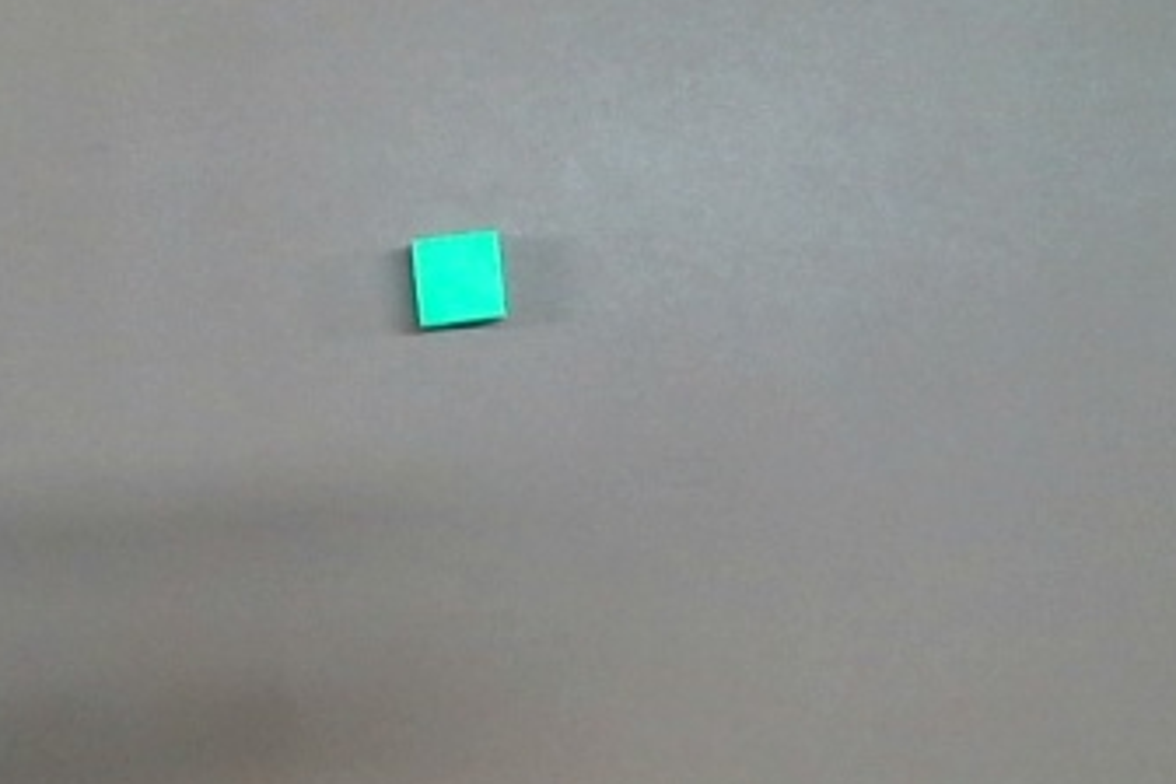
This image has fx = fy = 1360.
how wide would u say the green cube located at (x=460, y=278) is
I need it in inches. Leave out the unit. 1.4
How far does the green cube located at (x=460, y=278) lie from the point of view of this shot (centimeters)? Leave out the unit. 54.4
